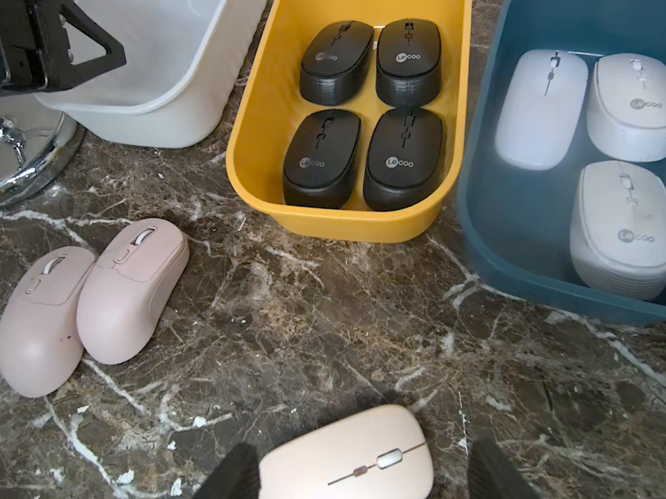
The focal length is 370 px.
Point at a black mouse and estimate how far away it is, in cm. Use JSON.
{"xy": [403, 166], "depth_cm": 27.4}
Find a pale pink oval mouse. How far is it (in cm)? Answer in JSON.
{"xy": [36, 334], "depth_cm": 26.4}
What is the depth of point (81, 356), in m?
0.28
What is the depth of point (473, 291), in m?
0.27
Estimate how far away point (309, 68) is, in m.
0.33
